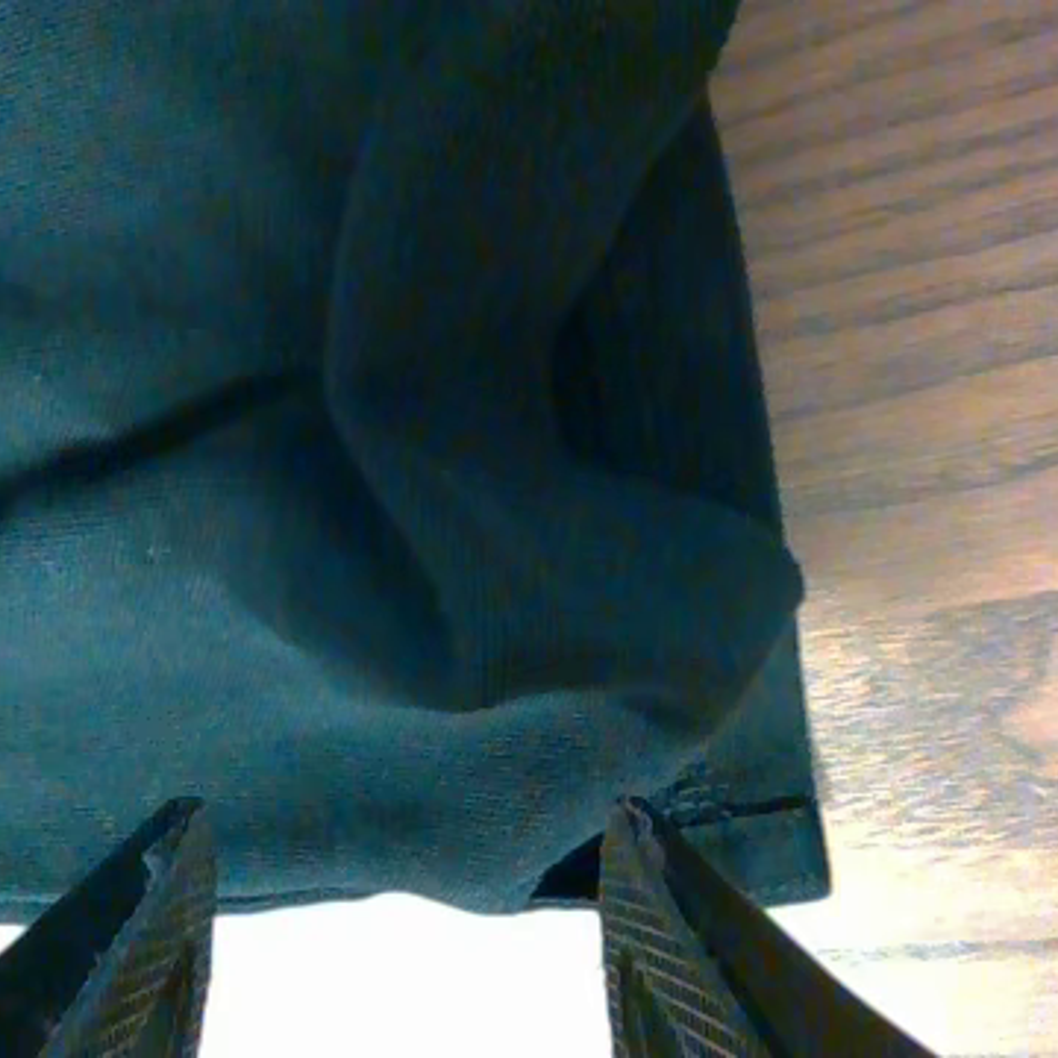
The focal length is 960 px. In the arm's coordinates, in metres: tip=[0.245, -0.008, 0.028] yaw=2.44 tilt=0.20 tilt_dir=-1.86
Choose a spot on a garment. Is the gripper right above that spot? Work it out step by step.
Garment: pixel (127, 439)
Going straight down, the gripper lands at: (429, 727)
Gap right in the image ≈ -0.040 m
Gap up in the image ≈ 0.037 m
Image right, in the arm's axes = (cos(yaw), sin(yaw)) = (cos(2.44), sin(2.44)) = (-0.764, 0.645)
Image up, in the arm's axes = (-sin(yaw), cos(yaw)) = (-0.645, -0.764)
Move = gap right × image right + gap up × image up = -0.040 × (-0.764, 0.645) + 0.037 × (-0.645, -0.764) = (0.007, -0.054) m
New position = tip + move = (0.245, -0.008) + (0.007, -0.054) = (0.252, -0.062) m
Length of the move = √(0.007² + (-0.054)²) = 0.054 m
Lined up (within 0.02 m)? 0.054 ≥ 0.02, so no
